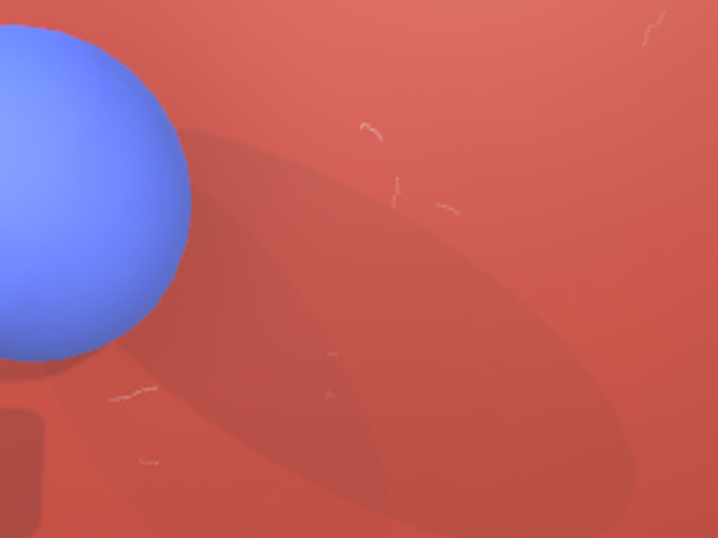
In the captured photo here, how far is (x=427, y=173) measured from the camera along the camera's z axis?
0.671ft

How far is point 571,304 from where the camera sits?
8.57 inches

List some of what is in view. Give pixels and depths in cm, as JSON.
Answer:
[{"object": "ball", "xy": [23, 192], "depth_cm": 12.8}]

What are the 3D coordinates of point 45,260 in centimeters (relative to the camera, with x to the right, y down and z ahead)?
(-5.5, -0.2, 13.2)

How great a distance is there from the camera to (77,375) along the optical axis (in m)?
0.203

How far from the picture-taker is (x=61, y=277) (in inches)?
5.30

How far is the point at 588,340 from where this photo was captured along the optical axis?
221 mm

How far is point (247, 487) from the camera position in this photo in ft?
0.714

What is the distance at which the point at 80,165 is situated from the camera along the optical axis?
0.438ft

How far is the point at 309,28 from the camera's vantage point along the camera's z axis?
0.193m
